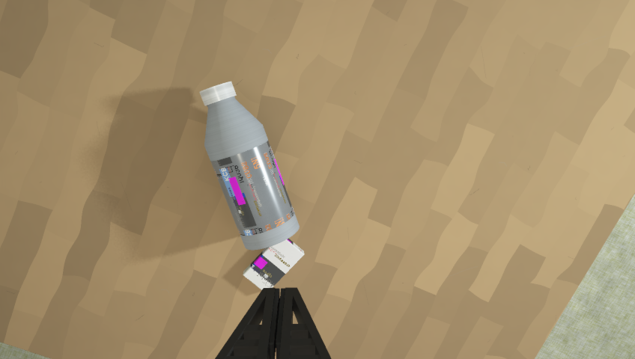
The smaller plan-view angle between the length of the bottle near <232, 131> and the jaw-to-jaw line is 72 deg.
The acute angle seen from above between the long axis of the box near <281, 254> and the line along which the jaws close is 47 deg.
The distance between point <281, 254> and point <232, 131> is 14.4 centimeters.
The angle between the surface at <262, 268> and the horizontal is 0 deg.
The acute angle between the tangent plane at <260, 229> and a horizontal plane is 9 deg.
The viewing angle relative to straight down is 13 deg.
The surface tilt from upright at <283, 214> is 45 deg.
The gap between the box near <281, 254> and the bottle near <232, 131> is 0.8 centimeters.
